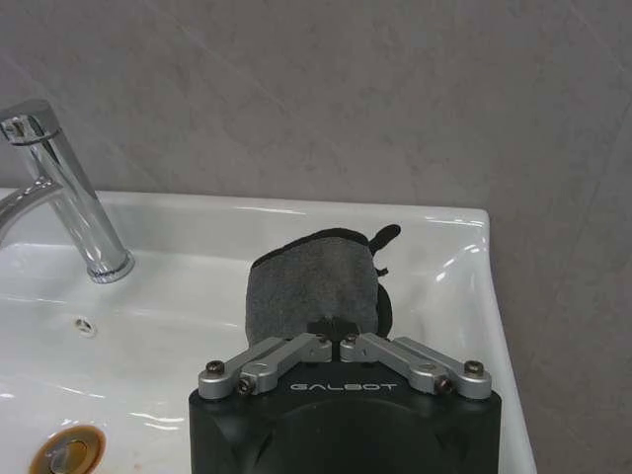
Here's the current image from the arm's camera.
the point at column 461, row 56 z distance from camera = 30.9 centimeters.
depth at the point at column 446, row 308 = 34.5 centimeters.
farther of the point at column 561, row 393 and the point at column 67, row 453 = The point at column 561, row 393.
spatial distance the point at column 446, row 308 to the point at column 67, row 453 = 41.8 centimeters.
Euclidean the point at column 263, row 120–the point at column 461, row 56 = 18.4 centimeters.
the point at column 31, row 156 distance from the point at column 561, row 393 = 65.6 centimeters.
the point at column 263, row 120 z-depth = 37.7 centimeters.
